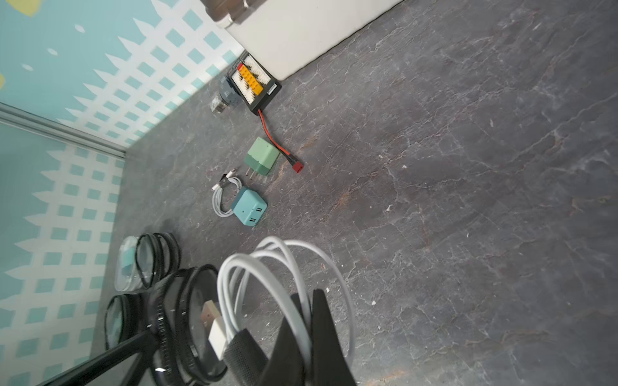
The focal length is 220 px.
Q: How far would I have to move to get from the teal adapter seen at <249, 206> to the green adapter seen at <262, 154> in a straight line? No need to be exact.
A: Roughly 8 cm.
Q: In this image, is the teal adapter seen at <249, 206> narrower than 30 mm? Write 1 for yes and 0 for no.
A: 0
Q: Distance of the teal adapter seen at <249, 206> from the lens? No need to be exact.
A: Roughly 32 cm.
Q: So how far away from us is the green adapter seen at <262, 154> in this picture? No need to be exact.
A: Roughly 33 cm.
